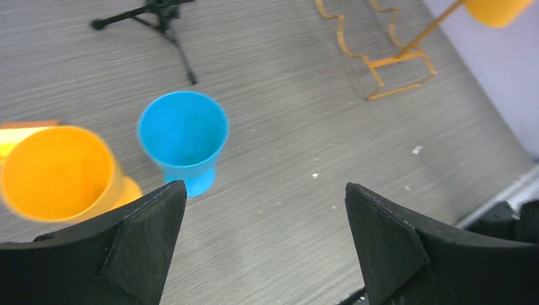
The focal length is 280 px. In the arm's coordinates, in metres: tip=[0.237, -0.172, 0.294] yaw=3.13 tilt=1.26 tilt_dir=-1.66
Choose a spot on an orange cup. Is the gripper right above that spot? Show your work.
Orange cup: pixel (64, 182)
Where the gripper would land: (220, 234)
Gap right in the picture ≈ -0.179 m
Gap up in the picture ≈ 0.043 m
Picture right, in the arm's axes = (cos(yaw), sin(yaw)) = (cos(3.13), sin(3.13)) = (-1.000, 0.012)
Picture up, in the arm's axes = (-sin(yaw), cos(yaw)) = (-0.012, -1.000)
Move = gap right × picture right + gap up × picture up = -0.179 × (-1.000, 0.012) + 0.043 × (-0.012, -1.000) = (0.178, -0.045) m
Goal = tip + move = (0.237, -0.172) + (0.178, -0.045) = (0.415, -0.217) m
Length of the move = √(0.178² + (-0.045)²) = 0.184 m
Lined up (within 0.02 m)? 0.184 ≥ 0.02, so no
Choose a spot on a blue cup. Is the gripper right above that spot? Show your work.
Blue cup: pixel (184, 121)
Where the gripper would land: (220, 234)
Gap right in the picture ≈ -0.059 m
Gap up in the picture ≈ 0.119 m
Picture right, in the arm's axes = (cos(yaw), sin(yaw)) = (cos(3.13), sin(3.13)) = (-1.000, 0.012)
Picture up, in the arm's axes = (-sin(yaw), cos(yaw)) = (-0.012, -1.000)
Move = gap right × picture right + gap up × picture up = -0.059 × (-1.000, 0.012) + 0.119 × (-0.012, -1.000) = (0.058, -0.120) m
Goal = tip + move = (0.237, -0.172) + (0.058, -0.120) = (0.295, -0.292) m
Length of the move = √(0.058² + (-0.120)²) = 0.133 m
Lined up (within 0.02 m)? 0.133 ≥ 0.02, so no
